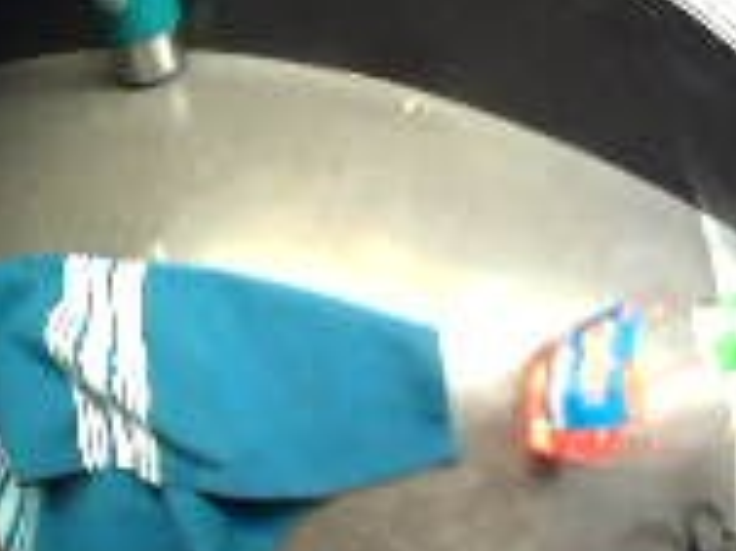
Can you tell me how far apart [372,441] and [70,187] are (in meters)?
0.38

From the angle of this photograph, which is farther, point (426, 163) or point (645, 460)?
point (426, 163)

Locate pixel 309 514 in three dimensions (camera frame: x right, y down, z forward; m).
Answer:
(-0.039, 0.157, 0.212)

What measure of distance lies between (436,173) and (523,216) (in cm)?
9.1

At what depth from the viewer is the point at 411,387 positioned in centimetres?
24.5

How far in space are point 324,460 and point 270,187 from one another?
9.05 inches

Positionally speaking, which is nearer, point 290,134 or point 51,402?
point 51,402

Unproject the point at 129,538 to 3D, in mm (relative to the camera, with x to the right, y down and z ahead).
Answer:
(-156, 167, 172)

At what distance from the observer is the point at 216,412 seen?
0.22 m

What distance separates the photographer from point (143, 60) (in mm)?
340

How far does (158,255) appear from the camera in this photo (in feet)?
0.93

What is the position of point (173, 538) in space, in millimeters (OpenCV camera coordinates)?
(-124, 165, 179)

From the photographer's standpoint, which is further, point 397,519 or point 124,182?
point 124,182

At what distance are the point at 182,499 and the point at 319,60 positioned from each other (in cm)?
44.4

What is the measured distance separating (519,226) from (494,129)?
0.416ft

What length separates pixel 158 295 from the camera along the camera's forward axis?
251 millimetres

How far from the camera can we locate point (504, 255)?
302mm

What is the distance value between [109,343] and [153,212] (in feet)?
0.43

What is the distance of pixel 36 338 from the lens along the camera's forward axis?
21.5 centimetres

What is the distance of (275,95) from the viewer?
379 mm

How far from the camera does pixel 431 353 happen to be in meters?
0.25
